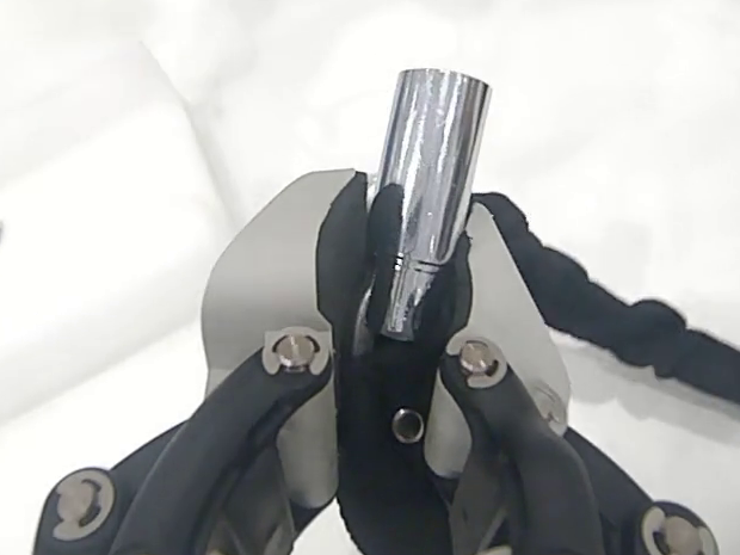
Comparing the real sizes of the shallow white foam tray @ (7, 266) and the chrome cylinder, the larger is the shallow white foam tray.
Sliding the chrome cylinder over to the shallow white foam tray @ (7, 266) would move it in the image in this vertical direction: down.
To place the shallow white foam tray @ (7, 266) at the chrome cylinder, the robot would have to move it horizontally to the right in the image.
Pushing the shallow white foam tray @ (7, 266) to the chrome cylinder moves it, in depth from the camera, closer
